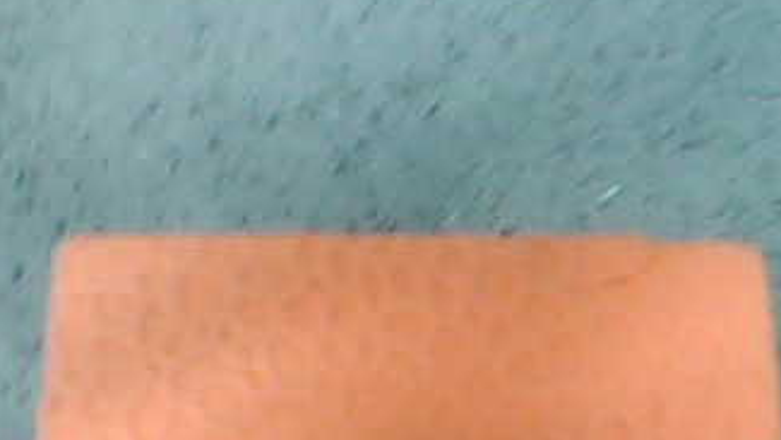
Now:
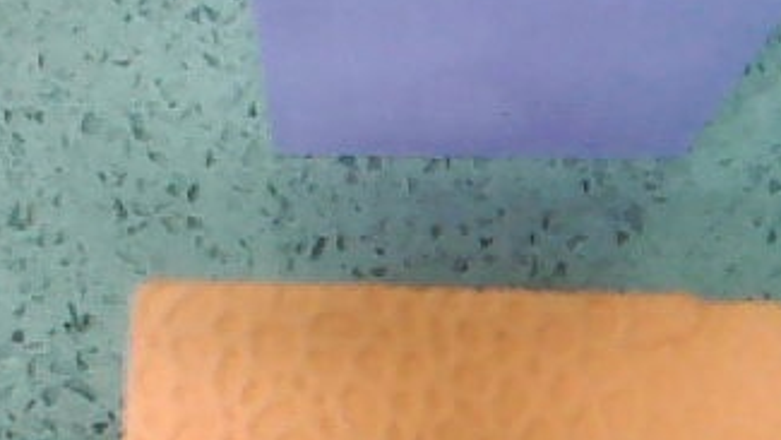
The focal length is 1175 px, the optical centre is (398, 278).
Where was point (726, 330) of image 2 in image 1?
moved
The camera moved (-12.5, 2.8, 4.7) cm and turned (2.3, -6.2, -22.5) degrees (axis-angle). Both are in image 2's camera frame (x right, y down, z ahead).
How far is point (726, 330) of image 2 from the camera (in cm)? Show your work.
Match in image 1: it moved, so can't triangulate
Depth ≈ 10.4 cm
